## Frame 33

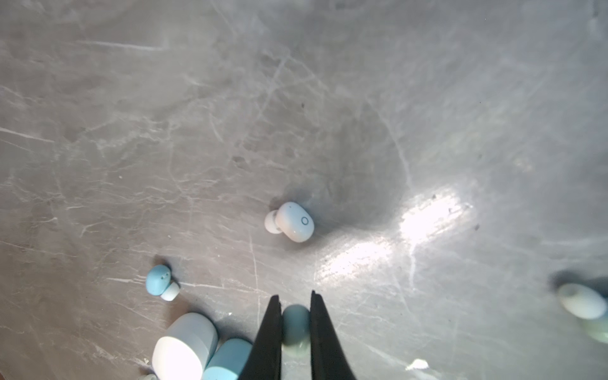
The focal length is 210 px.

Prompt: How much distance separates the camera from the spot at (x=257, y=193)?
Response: Roughly 12.6 centimetres.

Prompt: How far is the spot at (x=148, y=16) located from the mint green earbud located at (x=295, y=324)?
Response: Roughly 15.9 centimetres.

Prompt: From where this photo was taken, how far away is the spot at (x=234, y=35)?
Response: Roughly 10.5 centimetres.

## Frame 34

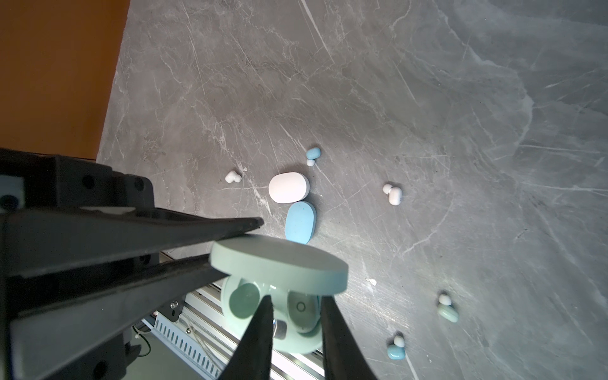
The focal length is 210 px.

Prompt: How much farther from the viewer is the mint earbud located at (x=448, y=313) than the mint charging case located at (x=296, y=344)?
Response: Roughly 14.3 centimetres.

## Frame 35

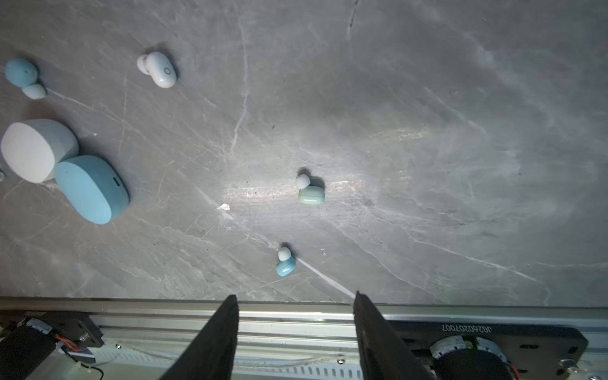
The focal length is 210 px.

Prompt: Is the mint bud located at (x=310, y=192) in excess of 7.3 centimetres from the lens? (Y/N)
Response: Y.

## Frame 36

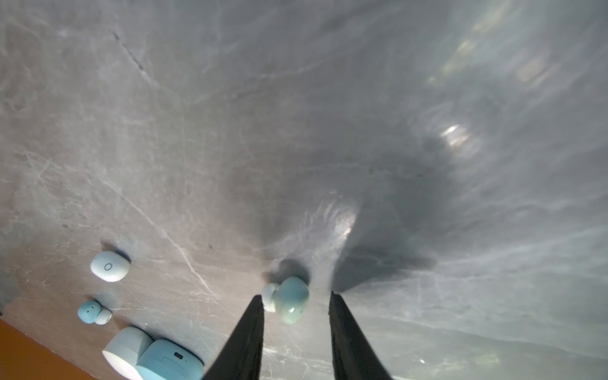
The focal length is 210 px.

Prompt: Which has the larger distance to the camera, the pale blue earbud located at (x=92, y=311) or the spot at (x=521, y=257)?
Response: The pale blue earbud located at (x=92, y=311).

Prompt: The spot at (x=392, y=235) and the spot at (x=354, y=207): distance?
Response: Roughly 1.7 centimetres.

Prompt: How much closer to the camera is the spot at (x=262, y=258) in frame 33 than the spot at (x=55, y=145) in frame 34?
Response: 34.1 centimetres.

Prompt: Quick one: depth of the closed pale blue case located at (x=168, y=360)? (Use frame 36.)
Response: Roughly 19.4 centimetres.

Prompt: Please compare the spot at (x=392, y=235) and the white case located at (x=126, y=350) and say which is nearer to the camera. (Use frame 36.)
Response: The spot at (x=392, y=235).

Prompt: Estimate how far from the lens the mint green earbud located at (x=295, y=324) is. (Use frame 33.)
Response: Roughly 8.0 centimetres.

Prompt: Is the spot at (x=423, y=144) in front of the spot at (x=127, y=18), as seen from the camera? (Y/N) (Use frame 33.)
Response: Y.

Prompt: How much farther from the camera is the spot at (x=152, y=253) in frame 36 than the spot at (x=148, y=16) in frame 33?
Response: 2.0 centimetres.

